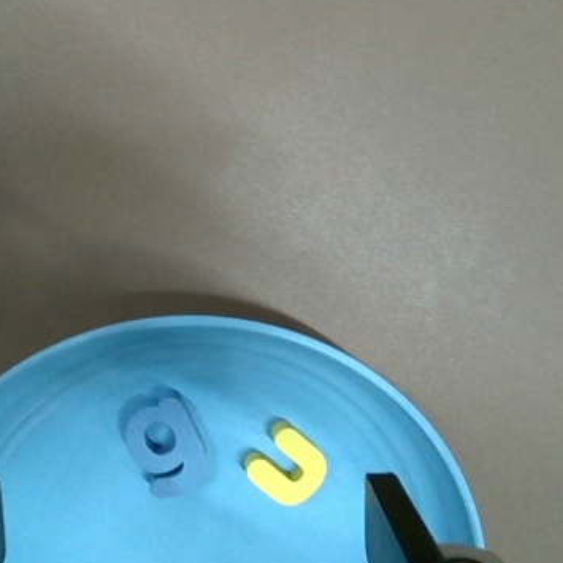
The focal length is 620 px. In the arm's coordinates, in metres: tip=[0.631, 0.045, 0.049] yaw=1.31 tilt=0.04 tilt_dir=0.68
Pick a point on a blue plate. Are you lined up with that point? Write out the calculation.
Blue plate: pixel (65, 544)
Spot straight below the gripper: (188, 420)
Error right in the image ≈ -0.044 m
Error up in the image ≈ -0.047 m
Image right, in the arm's axes = (cos(yaw), sin(yaw)) = (cos(1.31), sin(1.31)) = (0.258, 0.966)
Image up, in the arm's axes = (-sin(yaw), cos(yaw)) = (-0.966, 0.258)
Move = error right × image right + error up × image up = -0.044 × (0.258, 0.966) + (-0.047) × (-0.966, 0.258) = (0.034, -0.055) m
Target = tip + move = (0.631, 0.045) + (0.034, -0.055) = (0.665, -0.010) m
Length of the move = √(0.034² + (-0.055)²) = 0.065 m
Lined up (within 0.02 m)? 0.065 ≥ 0.02, so no
